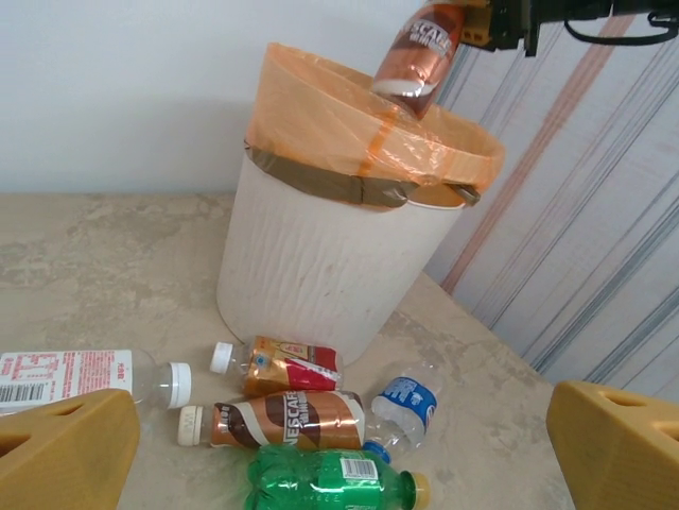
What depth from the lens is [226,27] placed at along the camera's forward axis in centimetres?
61.0

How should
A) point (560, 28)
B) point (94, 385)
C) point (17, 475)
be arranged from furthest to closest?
point (560, 28) → point (94, 385) → point (17, 475)

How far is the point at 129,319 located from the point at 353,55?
0.609 m

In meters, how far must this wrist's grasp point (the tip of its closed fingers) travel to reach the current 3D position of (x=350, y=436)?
0.308

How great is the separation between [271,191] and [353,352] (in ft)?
0.743

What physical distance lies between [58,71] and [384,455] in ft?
1.958

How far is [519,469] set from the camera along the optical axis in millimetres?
486

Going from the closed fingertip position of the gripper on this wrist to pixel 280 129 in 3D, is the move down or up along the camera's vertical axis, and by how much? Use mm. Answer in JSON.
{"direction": "up", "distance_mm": 141}

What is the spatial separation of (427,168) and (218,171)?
1.677 feet

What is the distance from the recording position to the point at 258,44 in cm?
65.4

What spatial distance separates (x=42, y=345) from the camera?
0.388 m

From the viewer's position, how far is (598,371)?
26.22 inches

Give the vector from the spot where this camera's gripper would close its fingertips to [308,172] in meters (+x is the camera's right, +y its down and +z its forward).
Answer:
(-0.024, -0.102, 0.262)

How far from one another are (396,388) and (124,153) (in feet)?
1.723

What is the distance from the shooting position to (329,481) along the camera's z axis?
32.2 centimetres

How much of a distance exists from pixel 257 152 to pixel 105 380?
235 mm

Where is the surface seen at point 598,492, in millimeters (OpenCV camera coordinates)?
(49, 44, 76)

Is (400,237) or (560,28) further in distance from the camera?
(560,28)

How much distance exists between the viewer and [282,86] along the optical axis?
13.76 inches

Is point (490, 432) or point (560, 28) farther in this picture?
point (560, 28)

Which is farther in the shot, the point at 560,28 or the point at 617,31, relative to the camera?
the point at 560,28

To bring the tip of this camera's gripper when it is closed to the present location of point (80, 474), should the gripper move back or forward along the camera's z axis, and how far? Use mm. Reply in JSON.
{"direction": "back", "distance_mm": 17}

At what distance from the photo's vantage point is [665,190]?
0.590m

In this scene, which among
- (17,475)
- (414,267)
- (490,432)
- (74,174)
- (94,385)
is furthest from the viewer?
(74,174)

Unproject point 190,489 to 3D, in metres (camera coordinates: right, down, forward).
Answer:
(-0.119, 0.194, 0.335)

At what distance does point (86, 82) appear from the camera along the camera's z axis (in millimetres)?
546

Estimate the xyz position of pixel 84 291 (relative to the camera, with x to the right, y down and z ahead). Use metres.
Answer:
(-0.282, 0.044, 0.460)
